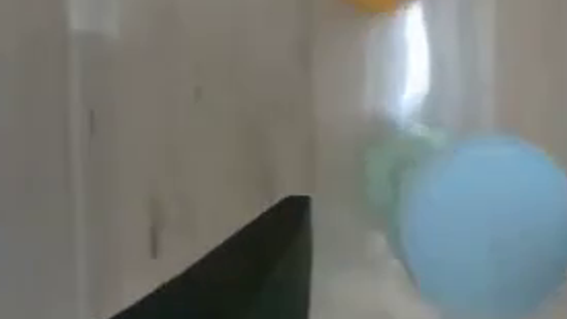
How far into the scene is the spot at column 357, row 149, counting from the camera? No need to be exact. approx. 6 inches
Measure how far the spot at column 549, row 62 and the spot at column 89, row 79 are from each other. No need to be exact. approx. 4 inches
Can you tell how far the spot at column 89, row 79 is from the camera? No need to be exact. approx. 6 inches
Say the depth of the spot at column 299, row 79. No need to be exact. approx. 6 inches
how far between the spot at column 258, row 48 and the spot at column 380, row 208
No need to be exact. approx. 2 inches
